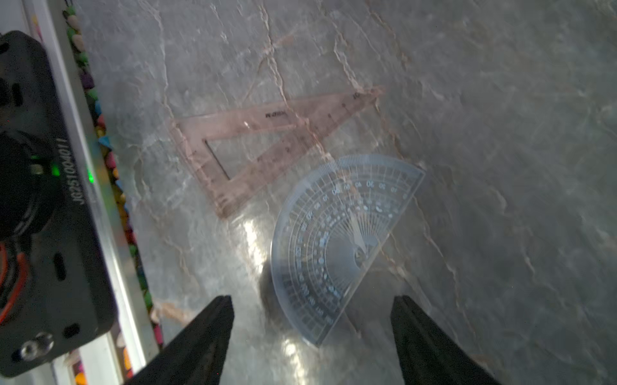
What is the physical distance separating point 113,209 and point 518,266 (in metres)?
0.24

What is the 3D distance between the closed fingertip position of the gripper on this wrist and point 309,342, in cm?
3.3

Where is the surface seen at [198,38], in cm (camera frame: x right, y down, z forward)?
(-7.1, -8.9, 13.8)

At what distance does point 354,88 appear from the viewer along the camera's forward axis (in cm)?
12.5

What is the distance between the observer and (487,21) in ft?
0.40

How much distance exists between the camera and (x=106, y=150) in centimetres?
14.5

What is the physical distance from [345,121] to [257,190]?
0.205 ft

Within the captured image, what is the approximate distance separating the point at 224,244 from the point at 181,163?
54mm

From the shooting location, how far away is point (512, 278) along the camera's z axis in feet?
0.35

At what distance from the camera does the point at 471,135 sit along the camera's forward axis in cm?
11.6

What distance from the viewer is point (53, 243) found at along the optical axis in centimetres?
12.7

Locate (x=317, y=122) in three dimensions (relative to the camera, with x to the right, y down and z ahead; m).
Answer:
(0.005, -0.035, 0.125)

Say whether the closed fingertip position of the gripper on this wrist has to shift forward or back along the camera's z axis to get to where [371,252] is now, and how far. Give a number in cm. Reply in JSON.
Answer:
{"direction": "forward", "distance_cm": 2.0}

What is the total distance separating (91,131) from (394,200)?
0.642 feet

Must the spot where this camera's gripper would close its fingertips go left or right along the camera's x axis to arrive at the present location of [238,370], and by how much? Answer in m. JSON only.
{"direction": "left", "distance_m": 0.039}

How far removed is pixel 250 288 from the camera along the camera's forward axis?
120 mm

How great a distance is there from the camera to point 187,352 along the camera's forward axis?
0.212ft

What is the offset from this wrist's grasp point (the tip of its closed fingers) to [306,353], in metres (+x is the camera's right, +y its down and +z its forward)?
(-0.002, 0.032, 0.019)

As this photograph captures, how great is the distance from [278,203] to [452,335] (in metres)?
0.11

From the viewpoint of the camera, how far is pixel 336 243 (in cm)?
11.8

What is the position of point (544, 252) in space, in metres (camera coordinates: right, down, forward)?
(0.117, 0.031, 0.108)

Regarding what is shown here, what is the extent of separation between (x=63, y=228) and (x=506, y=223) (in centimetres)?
24.8
